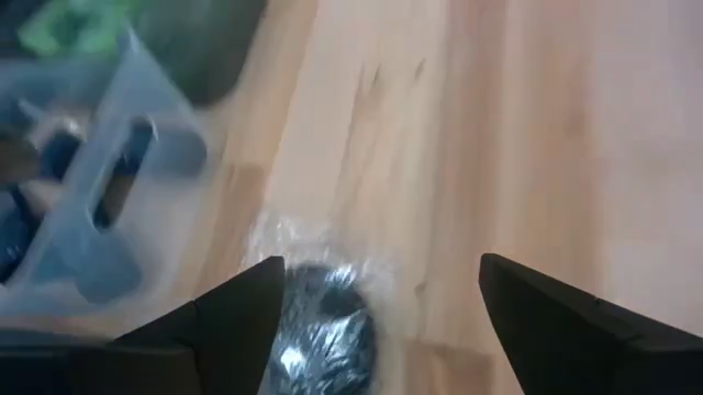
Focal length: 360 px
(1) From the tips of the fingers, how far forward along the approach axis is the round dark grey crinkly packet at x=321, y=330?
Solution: The round dark grey crinkly packet at x=321, y=330: 0.048 meters.
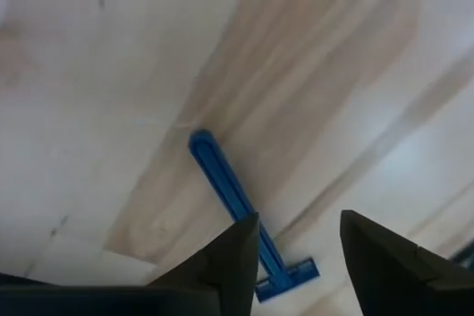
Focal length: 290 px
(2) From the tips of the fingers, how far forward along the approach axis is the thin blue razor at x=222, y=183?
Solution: The thin blue razor at x=222, y=183: 0.021 meters.
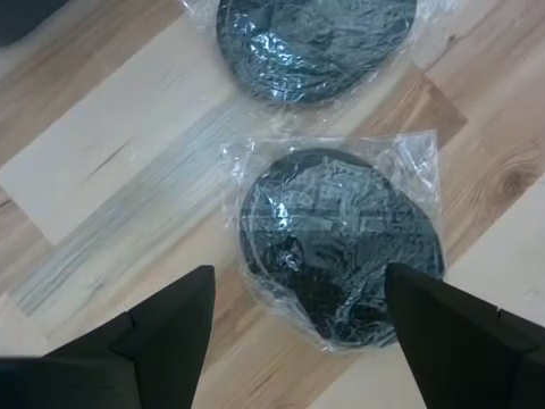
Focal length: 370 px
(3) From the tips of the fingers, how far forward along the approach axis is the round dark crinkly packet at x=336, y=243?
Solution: The round dark crinkly packet at x=336, y=243: 0.057 meters.
